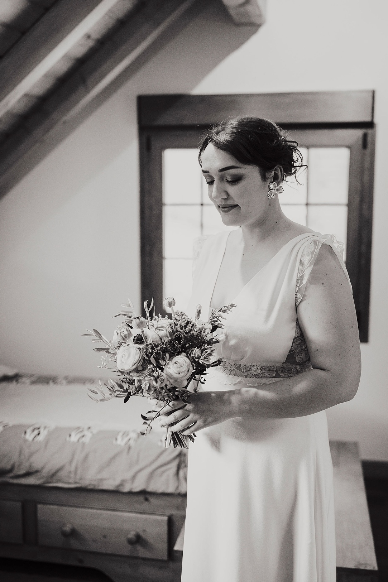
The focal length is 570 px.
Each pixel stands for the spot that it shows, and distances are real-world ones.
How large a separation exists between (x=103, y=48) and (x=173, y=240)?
1.16 m

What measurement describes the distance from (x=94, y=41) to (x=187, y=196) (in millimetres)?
1003

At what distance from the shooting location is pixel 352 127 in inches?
128

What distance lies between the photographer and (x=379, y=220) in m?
3.28

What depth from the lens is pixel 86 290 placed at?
12.0 ft

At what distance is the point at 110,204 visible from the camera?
357 cm

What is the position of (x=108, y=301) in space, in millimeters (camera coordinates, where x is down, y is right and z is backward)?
(67, -547, -3642)

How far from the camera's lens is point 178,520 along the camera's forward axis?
2382mm

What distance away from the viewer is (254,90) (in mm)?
3335

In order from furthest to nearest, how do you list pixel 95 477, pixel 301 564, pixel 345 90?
1. pixel 345 90
2. pixel 95 477
3. pixel 301 564

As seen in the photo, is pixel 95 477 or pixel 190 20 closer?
pixel 95 477

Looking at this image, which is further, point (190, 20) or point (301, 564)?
point (190, 20)

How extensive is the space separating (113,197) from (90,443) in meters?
1.64

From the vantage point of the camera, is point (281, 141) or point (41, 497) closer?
point (281, 141)

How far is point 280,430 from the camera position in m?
1.40

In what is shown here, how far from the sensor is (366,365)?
11.1 feet

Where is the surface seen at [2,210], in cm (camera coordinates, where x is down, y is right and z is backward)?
(-52, -124, -370)

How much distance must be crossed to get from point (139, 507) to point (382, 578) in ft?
3.58

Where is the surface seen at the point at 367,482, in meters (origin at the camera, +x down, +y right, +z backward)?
(1.14, 1.03, -3.37)

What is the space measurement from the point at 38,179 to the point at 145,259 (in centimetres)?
86

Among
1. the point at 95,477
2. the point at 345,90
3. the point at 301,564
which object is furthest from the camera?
the point at 345,90

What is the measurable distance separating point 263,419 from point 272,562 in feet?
1.15

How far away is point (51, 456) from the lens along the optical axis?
2.50 m
